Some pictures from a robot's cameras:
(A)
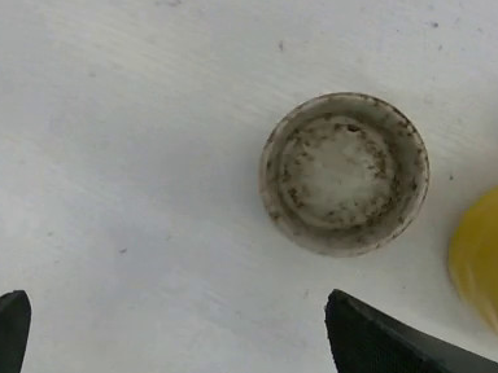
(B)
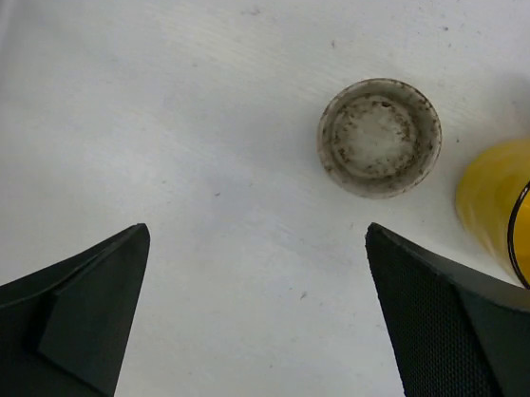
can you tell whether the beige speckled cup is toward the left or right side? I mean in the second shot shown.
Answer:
Right
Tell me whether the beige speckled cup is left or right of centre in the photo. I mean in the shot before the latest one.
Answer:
Right
